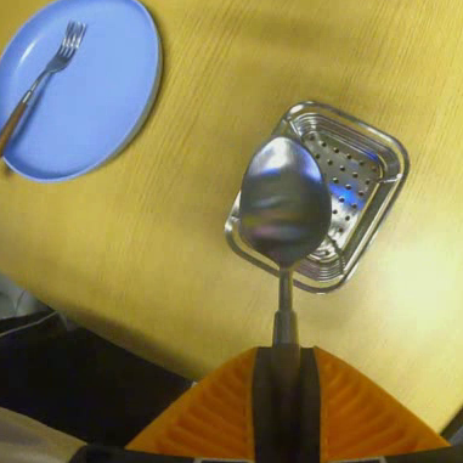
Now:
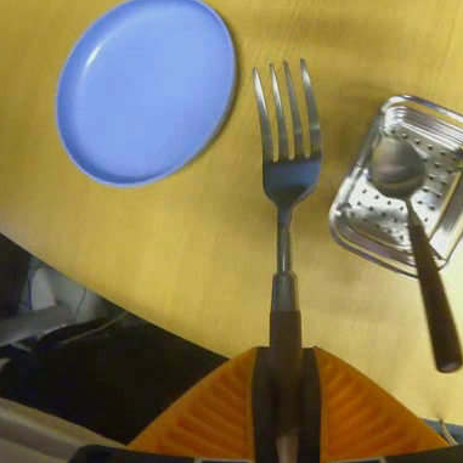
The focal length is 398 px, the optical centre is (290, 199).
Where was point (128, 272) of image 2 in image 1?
[50, 268]
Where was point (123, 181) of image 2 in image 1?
[45, 176]
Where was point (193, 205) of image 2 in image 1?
[113, 203]
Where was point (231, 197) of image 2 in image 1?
[149, 197]
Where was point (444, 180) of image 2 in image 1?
[362, 190]
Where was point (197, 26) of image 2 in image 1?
[128, 23]
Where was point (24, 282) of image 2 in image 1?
out of view
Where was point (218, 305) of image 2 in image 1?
[135, 305]
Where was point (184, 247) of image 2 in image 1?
[100, 247]
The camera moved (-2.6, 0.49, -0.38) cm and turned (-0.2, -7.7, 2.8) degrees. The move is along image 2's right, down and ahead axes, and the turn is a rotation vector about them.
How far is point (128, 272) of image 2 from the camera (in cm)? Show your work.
Same point in image 1: (50, 268)
Lens distortion: too large to triangulate
Depth ≈ 37.5 cm
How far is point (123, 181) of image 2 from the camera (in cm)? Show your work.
Same point in image 1: (45, 176)
Lens distortion: too large to triangulate
Depth ≈ 34.6 cm
